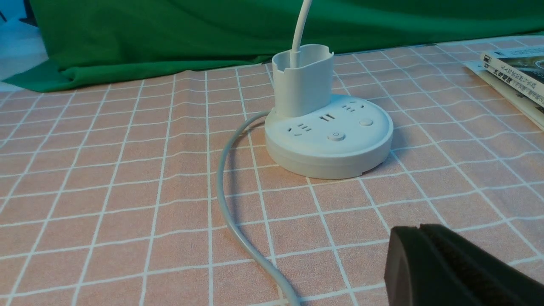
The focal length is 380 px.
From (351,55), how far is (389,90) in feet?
0.438

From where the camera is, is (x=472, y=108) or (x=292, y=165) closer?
(x=292, y=165)

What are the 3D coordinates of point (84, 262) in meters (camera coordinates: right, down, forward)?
(-0.145, 0.080, 0.295)

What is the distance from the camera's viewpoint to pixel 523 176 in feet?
1.152

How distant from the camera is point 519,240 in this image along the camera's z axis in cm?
29.0

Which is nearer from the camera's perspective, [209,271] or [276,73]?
[209,271]

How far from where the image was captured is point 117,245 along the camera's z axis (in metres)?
0.308

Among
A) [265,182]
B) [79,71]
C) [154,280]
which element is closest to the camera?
[154,280]

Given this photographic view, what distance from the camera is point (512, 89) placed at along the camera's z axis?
0.478 m

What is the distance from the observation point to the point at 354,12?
60.6 cm

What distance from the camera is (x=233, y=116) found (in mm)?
480

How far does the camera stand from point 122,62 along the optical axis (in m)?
0.598

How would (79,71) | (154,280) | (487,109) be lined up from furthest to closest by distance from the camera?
(79,71) > (487,109) > (154,280)

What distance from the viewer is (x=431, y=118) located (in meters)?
0.447

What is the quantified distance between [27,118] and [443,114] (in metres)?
0.526

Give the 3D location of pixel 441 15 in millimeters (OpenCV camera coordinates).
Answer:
(277, -234, 637)

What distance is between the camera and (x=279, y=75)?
1.262 ft

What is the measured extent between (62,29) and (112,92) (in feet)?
0.418

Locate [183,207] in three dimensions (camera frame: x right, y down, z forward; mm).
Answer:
(-80, 44, 341)

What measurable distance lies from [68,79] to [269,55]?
1.026ft

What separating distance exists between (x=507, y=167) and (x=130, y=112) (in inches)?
17.21

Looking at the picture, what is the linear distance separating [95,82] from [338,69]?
14.43 inches

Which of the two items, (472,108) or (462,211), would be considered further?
(472,108)
